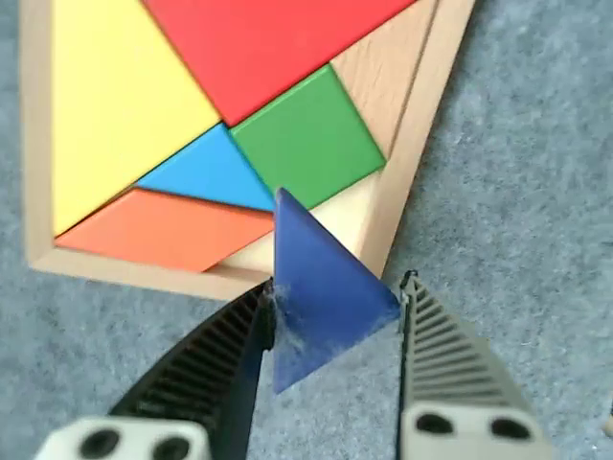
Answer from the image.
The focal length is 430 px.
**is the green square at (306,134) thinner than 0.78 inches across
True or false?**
false

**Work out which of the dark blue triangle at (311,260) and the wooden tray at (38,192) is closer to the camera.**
dark blue triangle

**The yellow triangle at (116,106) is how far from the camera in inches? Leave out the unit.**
5.0

